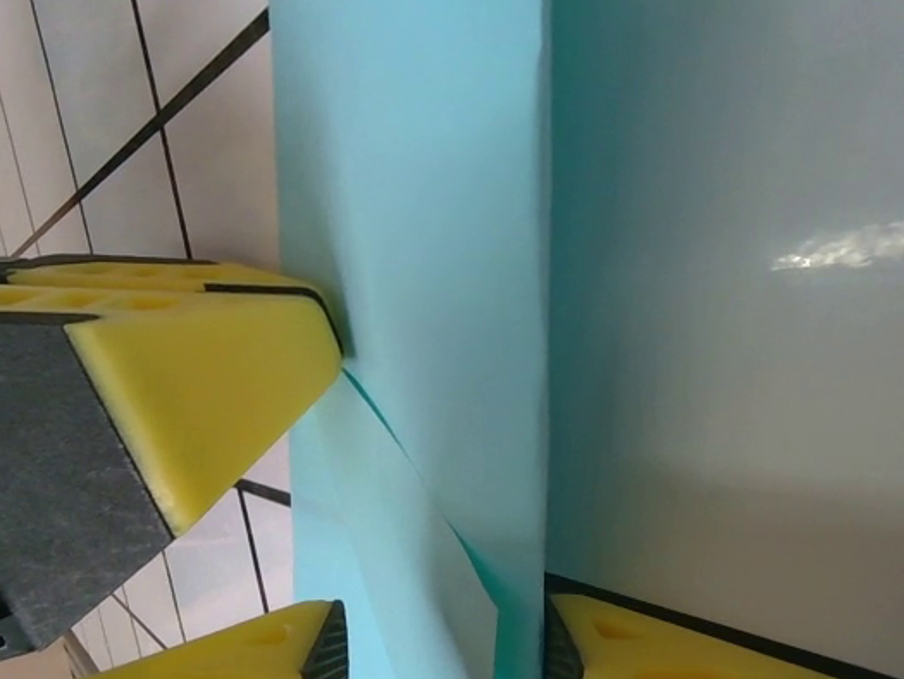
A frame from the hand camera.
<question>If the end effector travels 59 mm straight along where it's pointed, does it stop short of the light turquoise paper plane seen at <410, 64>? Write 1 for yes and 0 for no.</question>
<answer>0</answer>
